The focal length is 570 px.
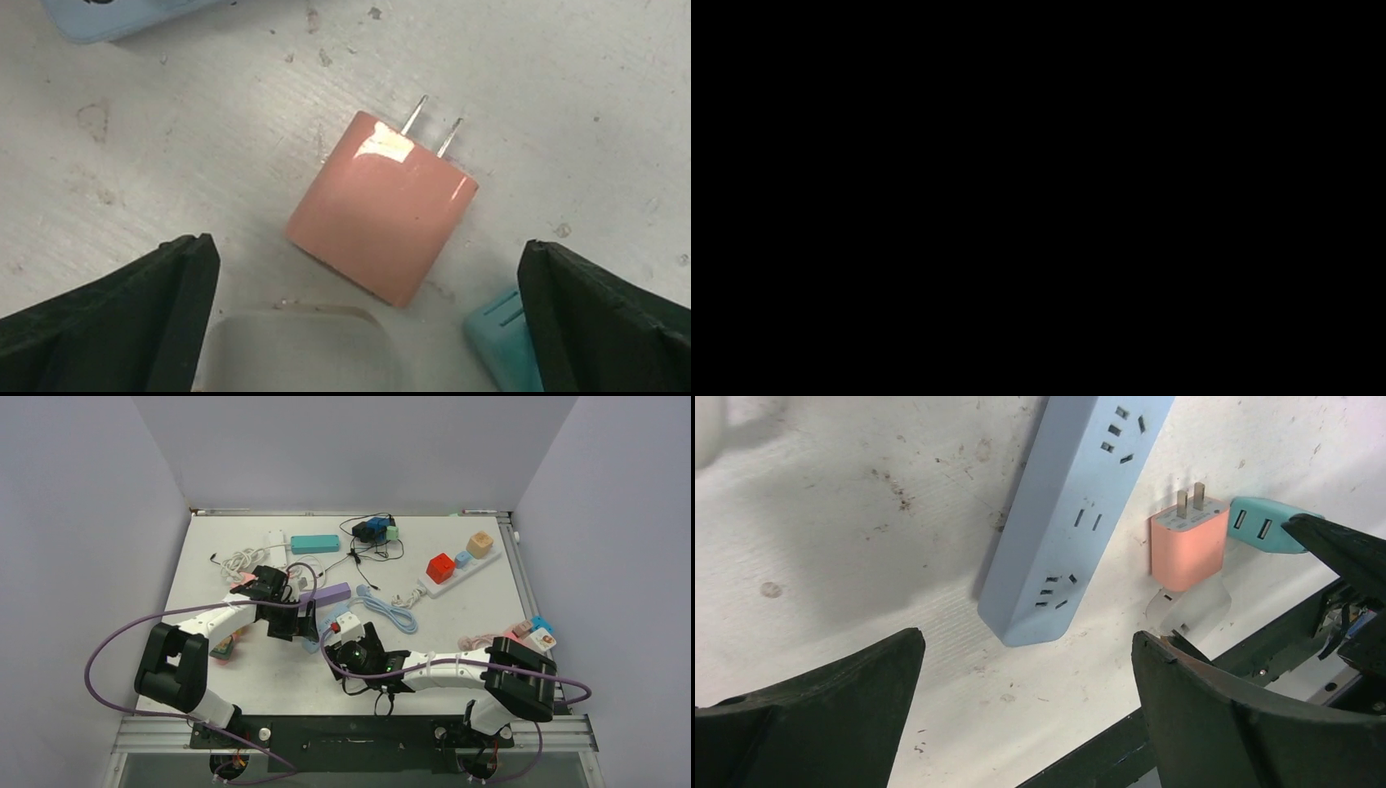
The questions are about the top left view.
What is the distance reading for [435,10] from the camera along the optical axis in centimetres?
18.6

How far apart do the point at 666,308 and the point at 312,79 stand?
12.5cm

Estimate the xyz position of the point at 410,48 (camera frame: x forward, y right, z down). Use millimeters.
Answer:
(186, 22, -49)

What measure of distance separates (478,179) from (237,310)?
0.290 feet

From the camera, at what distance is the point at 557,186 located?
0.611 feet

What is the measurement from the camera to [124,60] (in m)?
0.183

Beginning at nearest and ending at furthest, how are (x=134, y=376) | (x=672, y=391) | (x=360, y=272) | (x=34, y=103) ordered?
(x=672, y=391) → (x=134, y=376) → (x=360, y=272) → (x=34, y=103)

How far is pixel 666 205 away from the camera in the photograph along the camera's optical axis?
0.187 m

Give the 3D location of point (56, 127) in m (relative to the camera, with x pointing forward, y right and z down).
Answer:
(0.183, -0.091, -0.022)

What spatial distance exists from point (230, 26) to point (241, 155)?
0.042 m

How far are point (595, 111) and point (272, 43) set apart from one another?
0.110 m

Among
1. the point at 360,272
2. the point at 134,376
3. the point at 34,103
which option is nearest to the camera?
the point at 134,376

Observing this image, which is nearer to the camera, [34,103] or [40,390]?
[40,390]

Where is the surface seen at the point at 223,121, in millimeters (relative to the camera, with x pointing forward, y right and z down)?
(184, -39, -24)

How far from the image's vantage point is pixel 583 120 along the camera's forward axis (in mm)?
187

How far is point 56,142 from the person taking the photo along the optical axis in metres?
0.183

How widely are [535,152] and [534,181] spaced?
0.010 metres

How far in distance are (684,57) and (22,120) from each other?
0.220 meters

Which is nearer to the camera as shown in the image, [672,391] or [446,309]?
[672,391]

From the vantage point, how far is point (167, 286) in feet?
0.411

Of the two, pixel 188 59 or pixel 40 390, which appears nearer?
pixel 40 390

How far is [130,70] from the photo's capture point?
7.22 inches

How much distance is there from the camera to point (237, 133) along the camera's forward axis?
184mm
